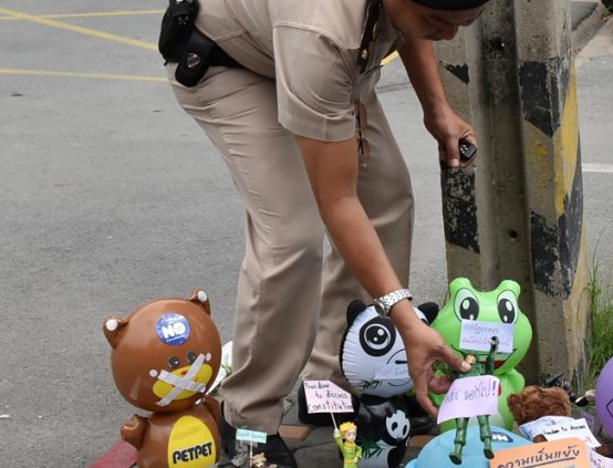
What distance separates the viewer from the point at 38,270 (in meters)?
5.89

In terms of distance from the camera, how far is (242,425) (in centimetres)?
393

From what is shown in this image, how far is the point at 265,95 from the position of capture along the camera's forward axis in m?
3.80

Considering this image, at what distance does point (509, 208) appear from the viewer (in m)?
4.22

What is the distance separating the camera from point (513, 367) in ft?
13.1

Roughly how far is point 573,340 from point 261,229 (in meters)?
1.05

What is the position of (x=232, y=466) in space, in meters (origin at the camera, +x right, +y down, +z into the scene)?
(-0.20, 0.62, 3.93)

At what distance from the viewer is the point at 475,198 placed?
4134mm

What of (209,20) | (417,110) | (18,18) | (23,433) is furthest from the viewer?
(18,18)

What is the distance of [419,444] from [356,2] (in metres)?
1.44

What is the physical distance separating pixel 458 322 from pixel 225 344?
1.47 metres

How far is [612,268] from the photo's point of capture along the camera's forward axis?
223 inches

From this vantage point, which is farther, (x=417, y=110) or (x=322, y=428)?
(x=417, y=110)

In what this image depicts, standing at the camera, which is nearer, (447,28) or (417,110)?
(447,28)

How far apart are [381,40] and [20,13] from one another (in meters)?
8.96

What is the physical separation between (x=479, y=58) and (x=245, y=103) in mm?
741

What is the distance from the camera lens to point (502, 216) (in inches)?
167

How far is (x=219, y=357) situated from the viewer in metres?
3.89

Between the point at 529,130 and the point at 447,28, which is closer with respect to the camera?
the point at 447,28

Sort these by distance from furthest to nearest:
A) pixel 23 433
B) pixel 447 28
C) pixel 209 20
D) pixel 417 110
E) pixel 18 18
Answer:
1. pixel 18 18
2. pixel 417 110
3. pixel 23 433
4. pixel 209 20
5. pixel 447 28

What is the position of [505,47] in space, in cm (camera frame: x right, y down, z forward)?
(56, -53, 408)

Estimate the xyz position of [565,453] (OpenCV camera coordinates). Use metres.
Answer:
(0.63, 0.53, 3.51)

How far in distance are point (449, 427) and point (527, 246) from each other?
64cm
